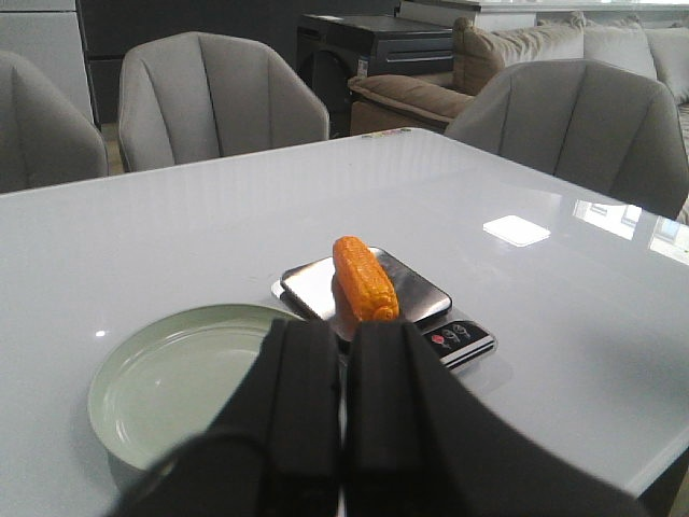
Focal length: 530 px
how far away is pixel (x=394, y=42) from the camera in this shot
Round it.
234 cm
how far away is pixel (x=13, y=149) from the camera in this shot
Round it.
105 cm
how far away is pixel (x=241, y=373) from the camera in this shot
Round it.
47 cm
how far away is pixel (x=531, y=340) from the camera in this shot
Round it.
55 cm
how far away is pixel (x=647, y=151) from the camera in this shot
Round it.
106 cm
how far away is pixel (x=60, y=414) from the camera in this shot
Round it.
43 cm
